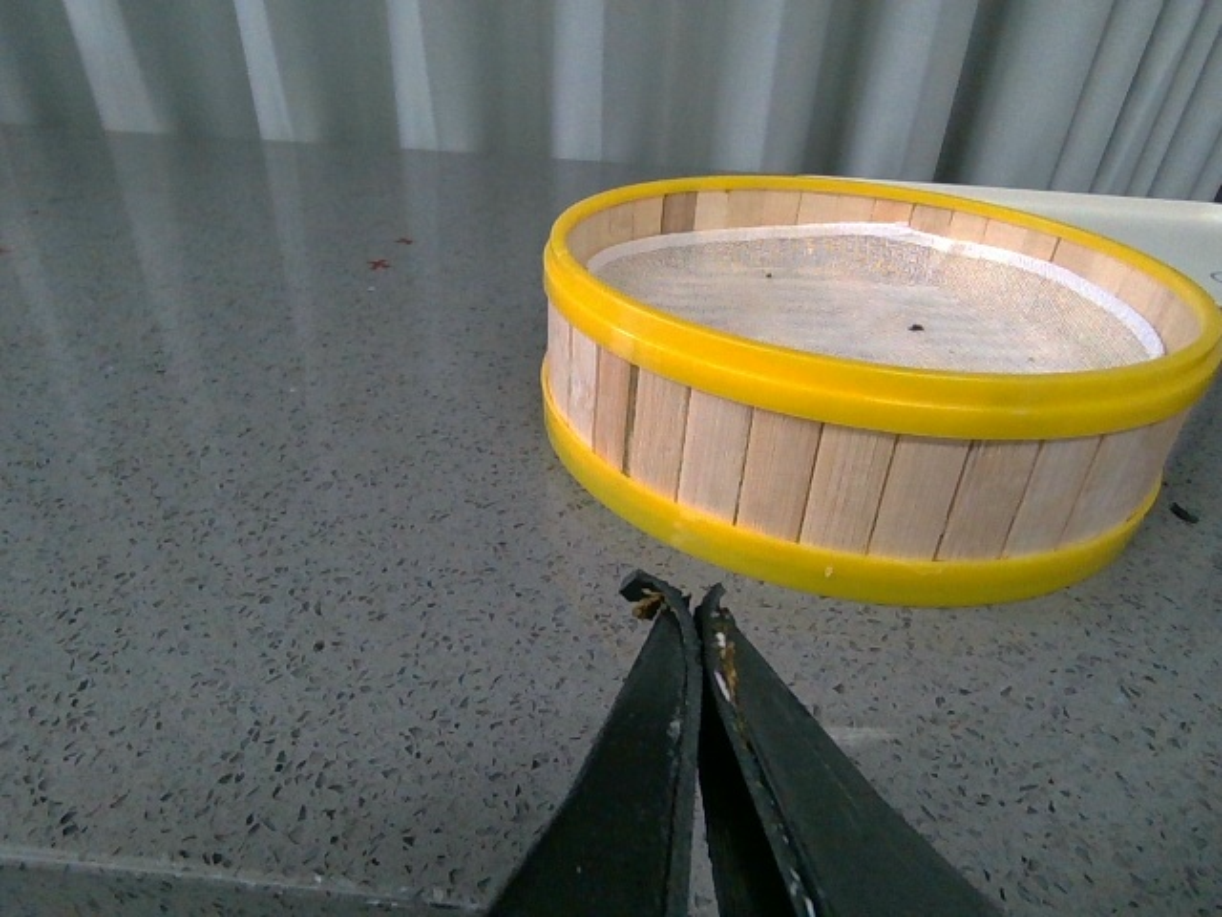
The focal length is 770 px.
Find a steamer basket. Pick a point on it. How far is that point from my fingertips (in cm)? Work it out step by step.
Where the fingertips would meet: pixel (676, 630), depth ≈ 10.2 cm
Steamer basket: pixel (804, 469), depth ≈ 19.2 cm
Ahead = object depth - fingertip depth = 19.2 - 10.2 = 9.0 cm
Right of the fingertips ≈ 4.0 cm
Down from the fingertips ≈ -2.2 cm
Total distance = √(ahead² + right² + down²) = √(9.0² + 4.0² + (-2.2)²) = 10.1 cm
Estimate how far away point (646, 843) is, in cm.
6.1
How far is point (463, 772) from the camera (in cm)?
15.8
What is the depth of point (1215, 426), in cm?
30.8
